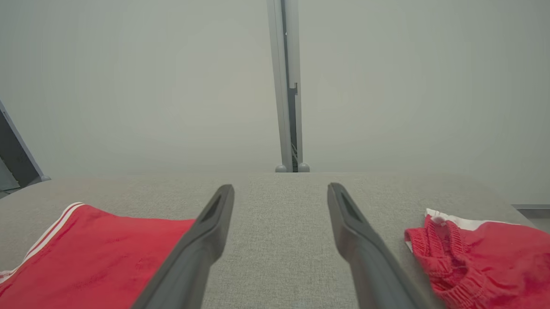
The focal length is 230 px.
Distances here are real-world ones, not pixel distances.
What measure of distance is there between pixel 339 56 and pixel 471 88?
0.370m

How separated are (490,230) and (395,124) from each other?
482 mm

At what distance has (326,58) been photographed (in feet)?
2.147

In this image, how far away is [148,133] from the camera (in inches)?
31.57

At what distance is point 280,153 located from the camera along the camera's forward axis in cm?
77.6

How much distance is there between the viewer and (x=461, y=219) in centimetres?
28.6

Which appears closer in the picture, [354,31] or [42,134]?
[354,31]

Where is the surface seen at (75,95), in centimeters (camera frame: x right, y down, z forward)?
(-66.0, -19.6, 77.3)

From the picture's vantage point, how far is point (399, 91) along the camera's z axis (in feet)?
2.145

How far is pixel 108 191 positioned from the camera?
0.490 m

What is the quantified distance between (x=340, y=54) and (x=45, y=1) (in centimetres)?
86.0

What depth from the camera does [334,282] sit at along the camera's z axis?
24.0cm

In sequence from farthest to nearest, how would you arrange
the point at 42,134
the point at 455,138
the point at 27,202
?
the point at 42,134 → the point at 455,138 → the point at 27,202

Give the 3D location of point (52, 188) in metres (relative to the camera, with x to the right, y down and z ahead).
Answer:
(-0.548, 0.083, 0.556)

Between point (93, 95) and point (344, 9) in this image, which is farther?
point (93, 95)

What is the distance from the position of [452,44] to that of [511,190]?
0.524m

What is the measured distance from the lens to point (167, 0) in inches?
25.32

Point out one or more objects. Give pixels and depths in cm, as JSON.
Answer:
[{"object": "garment", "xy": [85, 255], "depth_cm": 25.8}, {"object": "cloth", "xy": [495, 260], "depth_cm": 21.8}]
